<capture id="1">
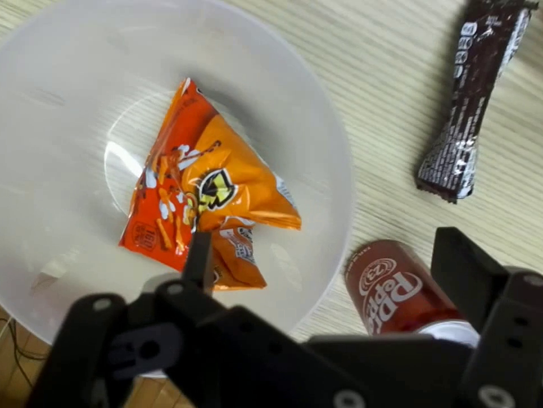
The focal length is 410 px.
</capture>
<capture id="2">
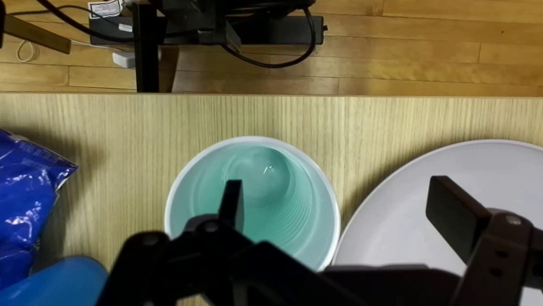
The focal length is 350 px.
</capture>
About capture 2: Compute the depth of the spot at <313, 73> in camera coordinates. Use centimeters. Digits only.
103.8
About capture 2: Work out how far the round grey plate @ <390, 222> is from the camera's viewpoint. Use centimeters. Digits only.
30.7
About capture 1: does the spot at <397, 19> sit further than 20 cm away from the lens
Yes
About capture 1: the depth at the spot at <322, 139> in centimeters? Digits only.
23.0
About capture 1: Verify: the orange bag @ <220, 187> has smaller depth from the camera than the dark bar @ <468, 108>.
Yes
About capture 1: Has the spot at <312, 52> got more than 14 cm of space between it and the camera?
Yes
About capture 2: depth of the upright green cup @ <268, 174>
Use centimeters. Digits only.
29.6
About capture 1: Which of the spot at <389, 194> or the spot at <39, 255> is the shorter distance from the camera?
spot at <39, 255>
